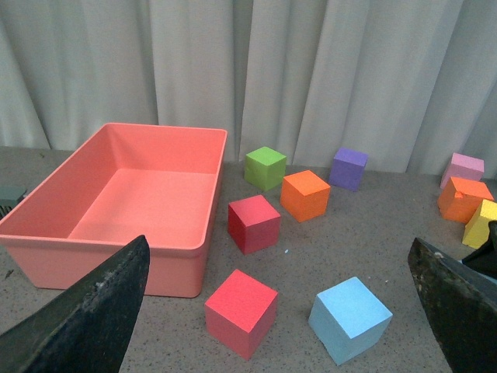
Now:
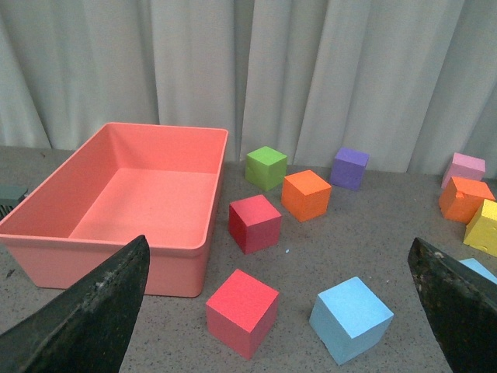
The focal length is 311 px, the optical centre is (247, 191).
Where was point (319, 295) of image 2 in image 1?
[318, 295]
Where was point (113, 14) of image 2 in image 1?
[112, 14]
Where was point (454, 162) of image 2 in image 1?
[453, 162]
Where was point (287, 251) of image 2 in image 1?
[286, 251]
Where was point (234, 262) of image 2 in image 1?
[233, 262]
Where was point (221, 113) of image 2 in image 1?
[220, 113]
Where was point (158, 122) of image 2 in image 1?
[157, 122]
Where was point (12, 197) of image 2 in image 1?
[10, 198]
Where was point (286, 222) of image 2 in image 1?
[285, 222]
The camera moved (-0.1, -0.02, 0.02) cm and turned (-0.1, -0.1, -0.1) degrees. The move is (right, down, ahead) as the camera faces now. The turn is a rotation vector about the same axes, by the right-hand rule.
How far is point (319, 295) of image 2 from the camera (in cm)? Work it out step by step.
In image 1: (318, 295)
Lens distortion: small
Without the rotation = (318, 295) rotated by (0.1, 0.1, 0.1) degrees = (318, 295)
Disparity in x = 318 − 319 = -1 px, too small to triangulate
Estimated depth ≈ 35.0 cm
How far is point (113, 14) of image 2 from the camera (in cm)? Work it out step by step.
In image 1: (112, 14)
Lens distortion: small
Without the rotation = (112, 14) rotated by (0.1, 0.1, 0.1) degrees = (113, 13)
Disparity in y = 13 − 14 = -1 px, too small to triangulate
Estimated depth ≈ 57.3 cm
